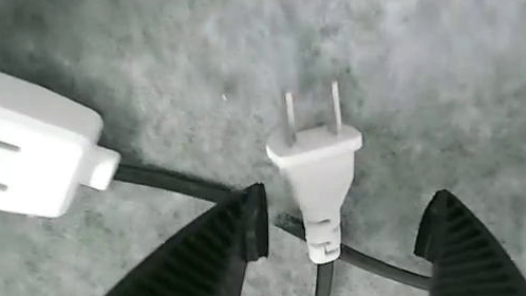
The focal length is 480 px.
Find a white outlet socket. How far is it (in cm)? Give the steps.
Position in the image: (20, 154)
Edge pixels: (15, 213), (46, 89)
Size in pixels = sqrt((46 - 15)^2 + (213 - 89)^2) = 128 px
Real size: about 3.4 cm
Distance from the camera = focal length * real size / size in pixels = 480 * 3.4 / 128 = 12.8 cm
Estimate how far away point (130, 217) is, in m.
0.154
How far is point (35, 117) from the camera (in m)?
0.119
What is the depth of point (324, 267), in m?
0.160
